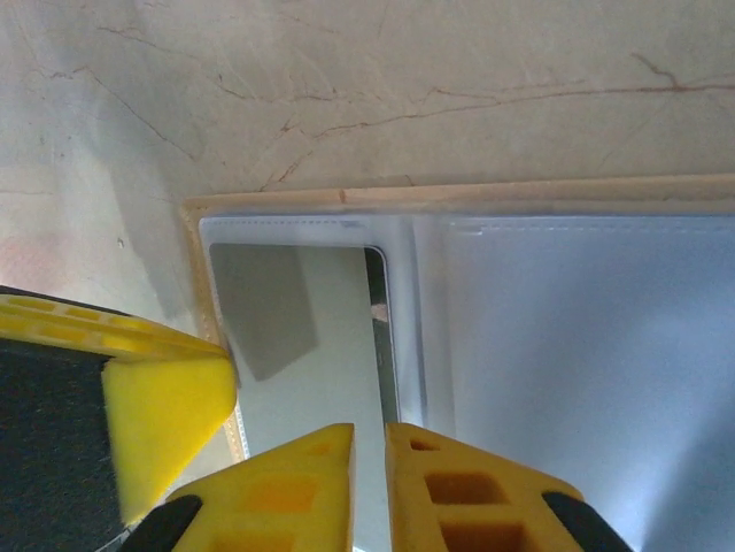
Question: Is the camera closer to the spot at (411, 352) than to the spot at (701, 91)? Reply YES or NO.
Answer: NO.

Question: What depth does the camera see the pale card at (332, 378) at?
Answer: That's 4.8 inches.

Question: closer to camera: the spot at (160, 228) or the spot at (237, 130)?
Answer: That's the spot at (237, 130).

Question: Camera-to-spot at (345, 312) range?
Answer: The spot at (345, 312) sits about 4.4 inches away.

